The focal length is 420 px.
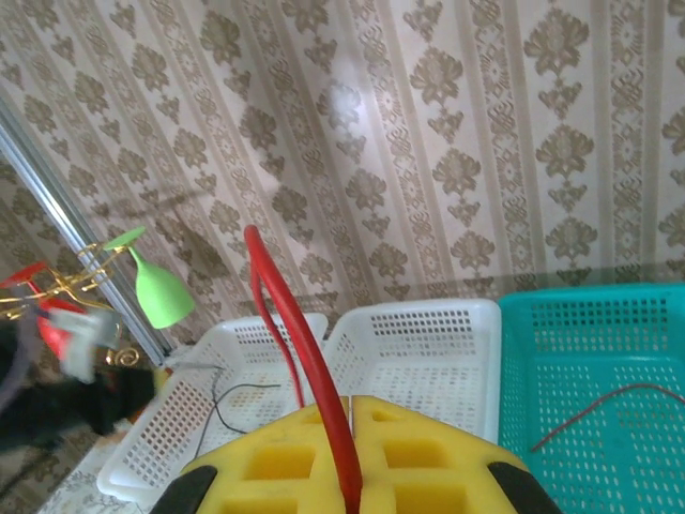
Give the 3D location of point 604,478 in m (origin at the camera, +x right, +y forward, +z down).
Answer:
(0.293, 0.468, 0.251)

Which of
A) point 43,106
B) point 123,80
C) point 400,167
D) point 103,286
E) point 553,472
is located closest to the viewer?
point 553,472

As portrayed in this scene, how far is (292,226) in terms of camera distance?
29.12 inches

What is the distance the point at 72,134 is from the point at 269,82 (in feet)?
1.396

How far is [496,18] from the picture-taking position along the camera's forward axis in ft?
1.600

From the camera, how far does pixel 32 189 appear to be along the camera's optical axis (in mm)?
817

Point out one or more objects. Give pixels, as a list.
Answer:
- red cable (280, 305)

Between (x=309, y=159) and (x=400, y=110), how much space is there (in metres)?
0.162

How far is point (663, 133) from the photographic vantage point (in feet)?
1.648

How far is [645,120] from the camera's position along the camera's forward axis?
1.640 feet

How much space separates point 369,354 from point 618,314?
1.245ft

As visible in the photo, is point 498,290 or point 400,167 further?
point 498,290

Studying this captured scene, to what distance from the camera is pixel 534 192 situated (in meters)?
0.586

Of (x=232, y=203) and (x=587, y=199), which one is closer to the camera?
(x=587, y=199)

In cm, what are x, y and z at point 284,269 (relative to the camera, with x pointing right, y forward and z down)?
(-11.8, 80.2, 2.4)

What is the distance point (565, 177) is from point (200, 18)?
1.815ft

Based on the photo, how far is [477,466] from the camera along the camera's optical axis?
6.2 cm

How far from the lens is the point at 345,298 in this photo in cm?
79.7
